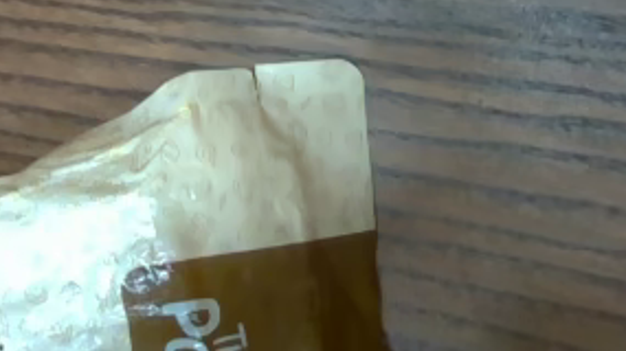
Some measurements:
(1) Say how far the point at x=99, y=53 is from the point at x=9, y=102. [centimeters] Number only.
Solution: 3.0
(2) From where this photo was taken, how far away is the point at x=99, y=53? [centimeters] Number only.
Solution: 19.0
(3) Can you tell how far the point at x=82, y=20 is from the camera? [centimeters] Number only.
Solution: 19.0
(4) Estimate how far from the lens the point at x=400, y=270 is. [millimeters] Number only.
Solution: 183
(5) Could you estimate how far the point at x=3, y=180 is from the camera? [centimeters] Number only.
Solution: 17.3
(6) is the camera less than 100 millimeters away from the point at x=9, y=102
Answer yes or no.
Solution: No
